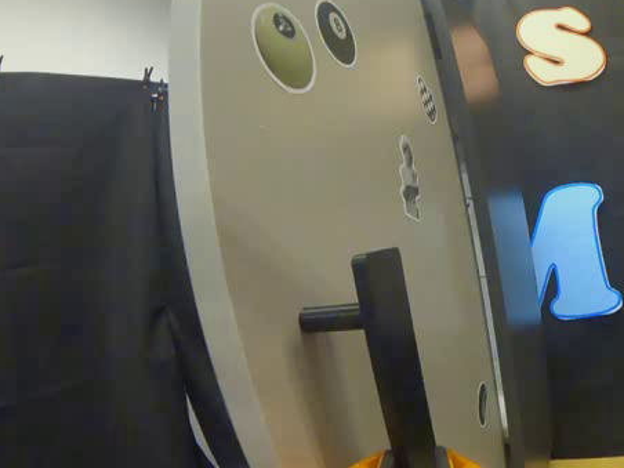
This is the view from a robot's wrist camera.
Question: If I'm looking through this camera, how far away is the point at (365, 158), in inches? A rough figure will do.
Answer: Roughly 8 inches.

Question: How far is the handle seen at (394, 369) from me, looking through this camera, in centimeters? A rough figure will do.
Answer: Around 11 centimeters.

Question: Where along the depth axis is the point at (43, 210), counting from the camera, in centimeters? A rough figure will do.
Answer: It's about 85 centimeters away.

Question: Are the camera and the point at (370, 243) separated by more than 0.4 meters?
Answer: Nope

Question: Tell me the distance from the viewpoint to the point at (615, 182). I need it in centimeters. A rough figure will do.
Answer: Close to 69 centimeters.

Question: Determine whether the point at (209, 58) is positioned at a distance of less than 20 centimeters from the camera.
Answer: Yep

